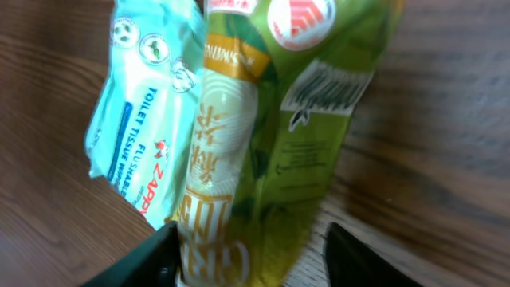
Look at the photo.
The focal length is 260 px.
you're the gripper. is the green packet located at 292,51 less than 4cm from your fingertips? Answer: no
